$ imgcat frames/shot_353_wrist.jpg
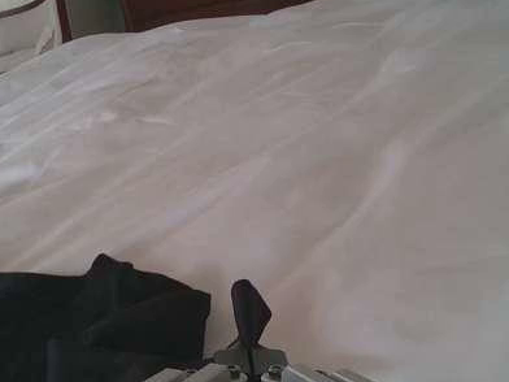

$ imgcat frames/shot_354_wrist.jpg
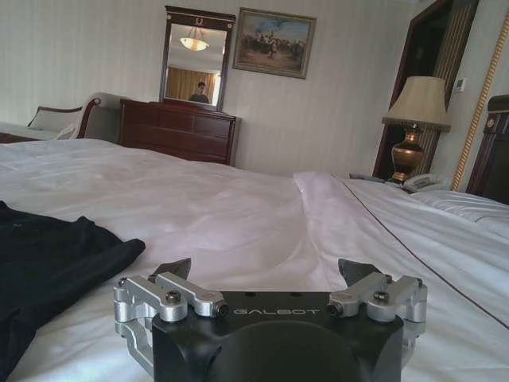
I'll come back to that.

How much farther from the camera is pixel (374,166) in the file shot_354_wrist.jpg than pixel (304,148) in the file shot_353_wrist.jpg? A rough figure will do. 2953 mm
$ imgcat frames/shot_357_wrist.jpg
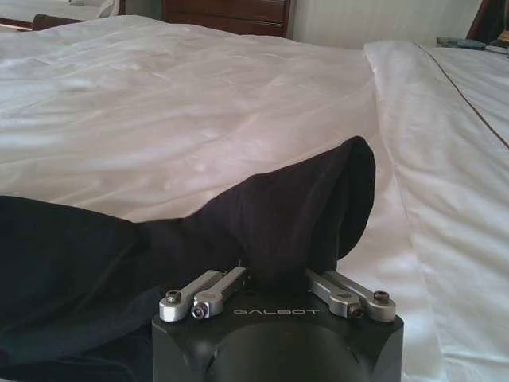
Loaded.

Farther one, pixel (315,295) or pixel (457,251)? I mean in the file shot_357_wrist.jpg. pixel (457,251)
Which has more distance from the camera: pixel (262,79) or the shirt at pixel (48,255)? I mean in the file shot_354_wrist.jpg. pixel (262,79)
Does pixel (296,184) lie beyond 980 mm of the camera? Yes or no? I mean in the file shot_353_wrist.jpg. no
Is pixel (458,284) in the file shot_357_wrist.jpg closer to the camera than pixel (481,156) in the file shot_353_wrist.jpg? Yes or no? yes
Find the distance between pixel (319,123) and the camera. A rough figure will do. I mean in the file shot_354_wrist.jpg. 3444 mm
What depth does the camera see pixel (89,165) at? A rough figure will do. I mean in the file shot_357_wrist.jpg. 453 mm
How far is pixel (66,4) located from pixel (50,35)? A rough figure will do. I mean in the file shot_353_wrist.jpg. 303 mm
